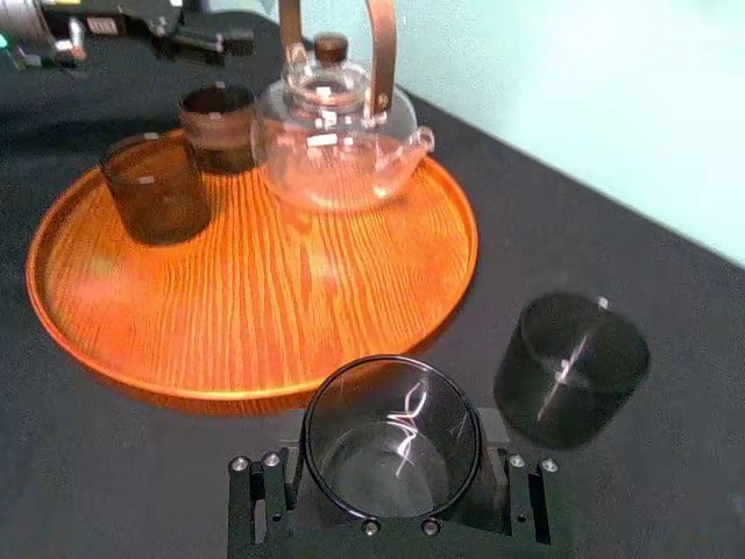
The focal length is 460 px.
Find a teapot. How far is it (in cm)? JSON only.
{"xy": [338, 140], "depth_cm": 34.0}
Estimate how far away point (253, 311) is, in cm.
30.5
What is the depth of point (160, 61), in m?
0.628
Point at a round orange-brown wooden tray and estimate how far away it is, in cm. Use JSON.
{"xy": [228, 320], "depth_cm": 29.8}
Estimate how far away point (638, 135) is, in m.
0.391
